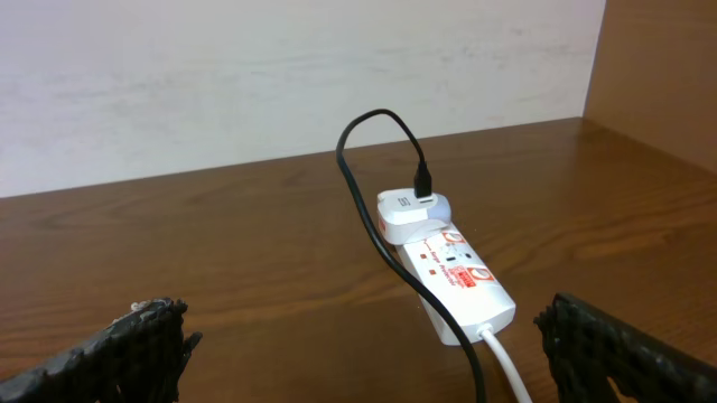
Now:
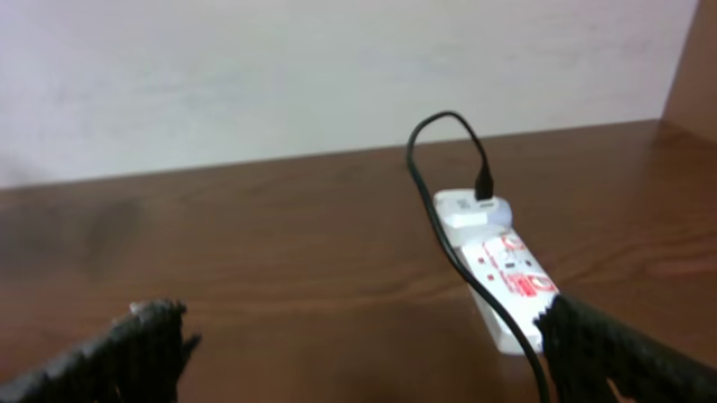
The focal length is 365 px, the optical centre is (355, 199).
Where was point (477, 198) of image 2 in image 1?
[417, 195]
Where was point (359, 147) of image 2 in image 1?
[303, 152]
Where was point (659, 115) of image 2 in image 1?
[581, 114]
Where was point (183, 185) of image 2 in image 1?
[113, 199]
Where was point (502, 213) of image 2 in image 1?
[441, 208]
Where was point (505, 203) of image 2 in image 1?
[444, 198]
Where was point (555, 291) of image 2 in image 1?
[494, 281]
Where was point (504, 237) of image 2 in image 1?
[445, 232]
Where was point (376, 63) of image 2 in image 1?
[316, 67]
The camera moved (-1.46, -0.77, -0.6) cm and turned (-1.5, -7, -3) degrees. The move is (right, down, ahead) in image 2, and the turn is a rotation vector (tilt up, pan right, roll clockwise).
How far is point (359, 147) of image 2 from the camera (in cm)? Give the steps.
In image 1: (303, 152)
Lens distortion: small
Corrected for the turn = (303, 152) rotated by (1.5, 7, 3) degrees = (351, 141)
Parallax in x = 351 - 359 = -8 px, too small to triangulate
Depth ≈ 62.4 cm
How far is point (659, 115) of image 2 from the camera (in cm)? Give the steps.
In image 1: (581, 114)
Lens distortion: small
Corrected for the turn = (581, 114) rotated by (1.5, 7, 3) degrees = (655, 110)
Parallax in y = 110 - 115 = -5 px, too small to triangulate
Depth ≈ 62.2 cm
